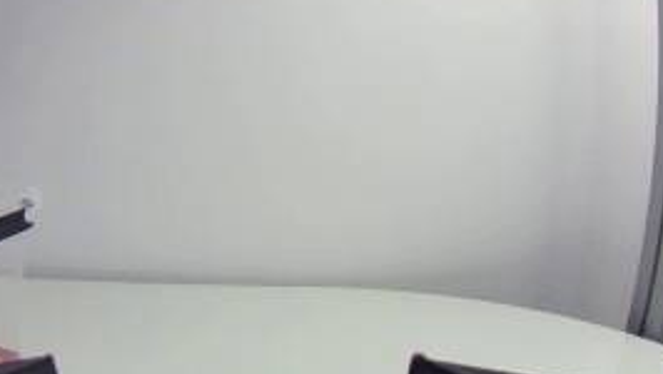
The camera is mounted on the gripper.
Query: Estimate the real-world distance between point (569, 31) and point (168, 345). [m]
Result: 0.752 metres
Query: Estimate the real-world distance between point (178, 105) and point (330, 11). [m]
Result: 0.251 metres
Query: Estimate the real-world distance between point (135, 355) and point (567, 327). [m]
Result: 0.529 metres
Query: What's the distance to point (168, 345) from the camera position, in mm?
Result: 564 millimetres
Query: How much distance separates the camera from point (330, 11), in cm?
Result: 77.2 centimetres
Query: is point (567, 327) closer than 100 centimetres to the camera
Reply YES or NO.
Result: YES
